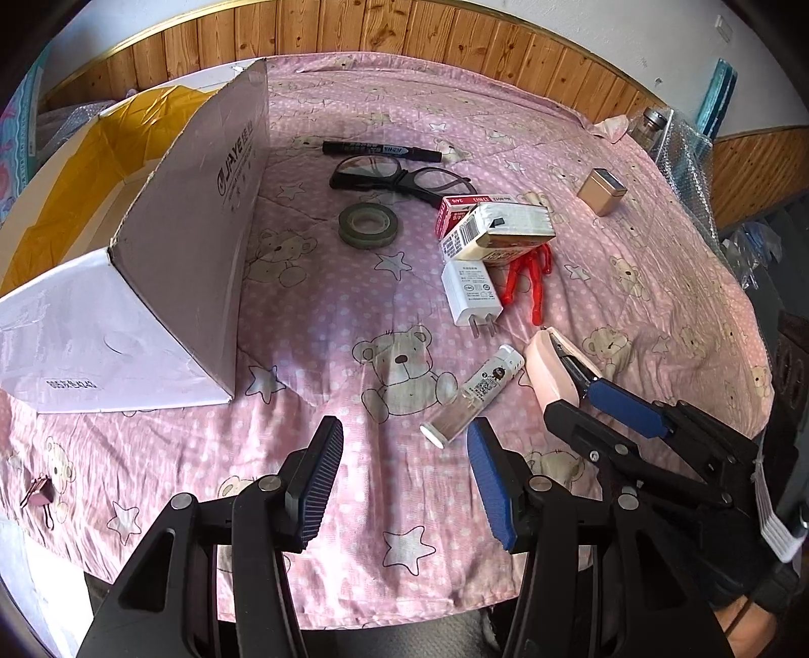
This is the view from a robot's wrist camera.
(1) Would the small tube make it through a 4 centimeters-wide passage? Answer yes or no.
Solution: yes
(2) How far into the scene is the white cardboard box, counting from the camera (centimeters)? A rough figure will do.
Solution: 11 centimeters
(3) So how far away from us is the white charger plug in this picture (centimeters)? A rough figure will do.
Solution: 20 centimeters
(4) Of the black marker and the small tube, which has the smaller depth?
Solution: the small tube
(5) what is distance of the bed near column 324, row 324 to the camera
Answer in centimeters. A rough figure will do.
Solution: 19 centimeters
